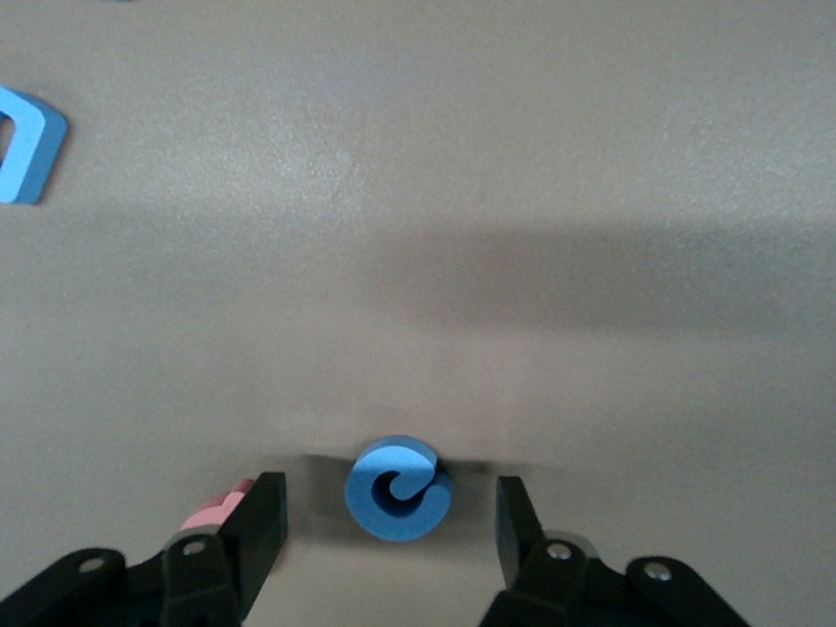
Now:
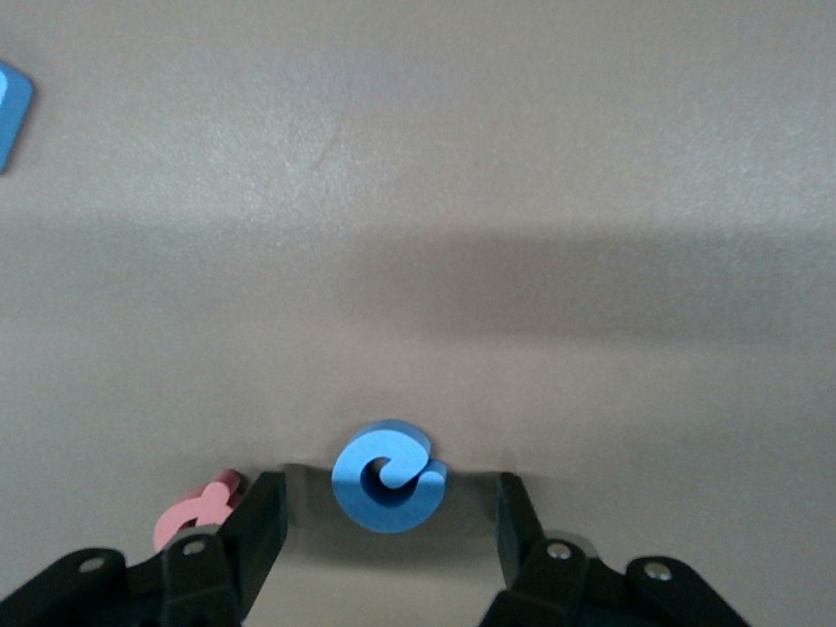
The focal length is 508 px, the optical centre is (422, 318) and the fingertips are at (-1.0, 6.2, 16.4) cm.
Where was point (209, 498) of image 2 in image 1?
[228, 504]
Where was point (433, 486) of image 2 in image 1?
[439, 499]
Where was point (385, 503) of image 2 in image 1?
[394, 513]
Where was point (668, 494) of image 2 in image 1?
[666, 484]
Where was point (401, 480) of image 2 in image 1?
[409, 492]
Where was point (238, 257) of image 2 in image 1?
[258, 254]
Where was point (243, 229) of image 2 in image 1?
[264, 225]
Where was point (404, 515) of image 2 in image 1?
[411, 524]
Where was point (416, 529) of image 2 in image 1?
[421, 537]
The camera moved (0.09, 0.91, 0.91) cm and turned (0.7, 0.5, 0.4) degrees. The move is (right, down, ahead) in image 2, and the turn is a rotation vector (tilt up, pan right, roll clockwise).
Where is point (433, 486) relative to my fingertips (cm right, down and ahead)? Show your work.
In image 1: (439, 499)
Lens distortion: small
Corrected for the turn = (439, 499) rotated by (-0.7, -0.5, -0.4) degrees = (436, 506)
Parallax in y = 506 - 486 = 20 px
Pixels from centre = 506 - 318 = 188 px
Depth = (focal length * move down - pixels from centre * move ahead) / parallax = (508 * 0.91 - 188 * 0.91) / 20 = (462.28 - 171.08) / 20 = 291.2 / 20 = 14.6 cm
Right of the camera = (x - centre x) * depth / focal length = (433 - 422) * 14.6 / 508 = 0.3 cm
Down from the camera = (y - centre y) * depth / focal length = (486 - 318) * 14.6 / 508 = 4.8 cm
From the fingertips = (right, down, depth) - fingertips = (0.3, 4.8, 14.6) - (-1.0, 6.2, 16.4) = (1.3, -1.4, -1.8) cm
Between the fingers? maybe
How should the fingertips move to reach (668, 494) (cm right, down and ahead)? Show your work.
In image 1: (666, 484)
Lens distortion: small
Corrected for the turn = (666, 484) rotated by (-0.7, -0.5, -0.4) degrees = (663, 488)
Parallax in y = 488 - 494 = -6 px, too small to triangulate
Estimated depth ~ 14.8 cm
Right of the camera = (x - centre x) * depth / focal length = (668 - 422) * 14.8 / 508 = 7.2 cm
Down from the camera = (y - centre y) * depth / focal length = (494 - 318) * 14.8 / 508 = 5.1 cm
From the fingertips = (right, down, depth) - fingertips = (7.2, 5.1, 14.8) - (-1.0, 6.2, 16.4) = (8.2, -1.1, -1.6) cm
Between the fingers? no
